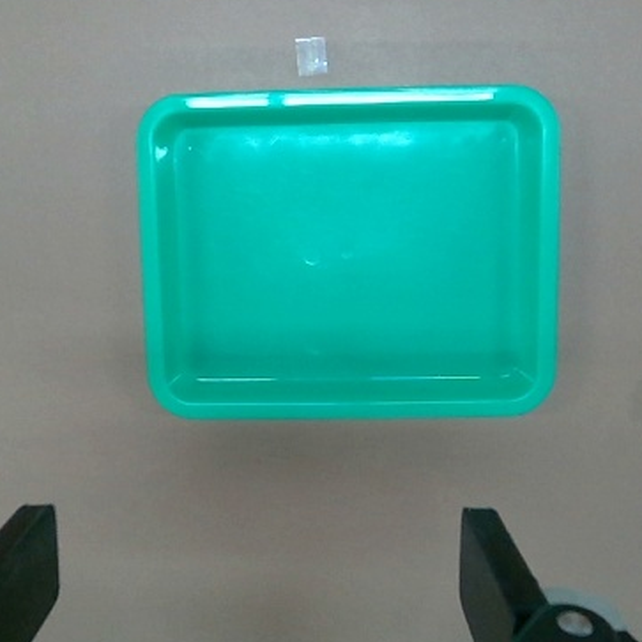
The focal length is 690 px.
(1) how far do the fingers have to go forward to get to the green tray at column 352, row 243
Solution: It's 416 millimetres.
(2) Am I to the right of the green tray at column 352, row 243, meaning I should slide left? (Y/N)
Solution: N.
